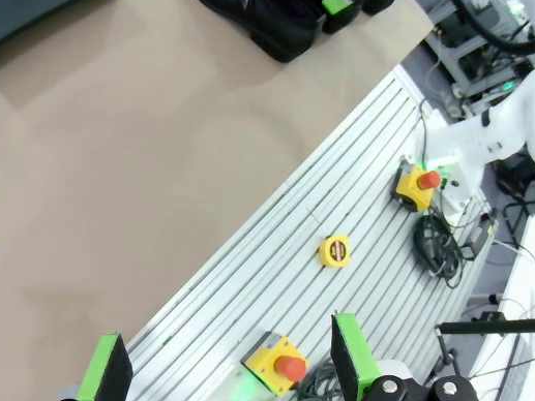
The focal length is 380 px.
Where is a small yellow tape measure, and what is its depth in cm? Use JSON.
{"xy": [333, 250], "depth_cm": 67.0}
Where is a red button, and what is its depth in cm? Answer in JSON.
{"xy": [290, 367], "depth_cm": 52.2}
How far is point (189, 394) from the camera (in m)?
0.558
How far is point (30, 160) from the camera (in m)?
0.392
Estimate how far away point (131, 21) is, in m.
0.461
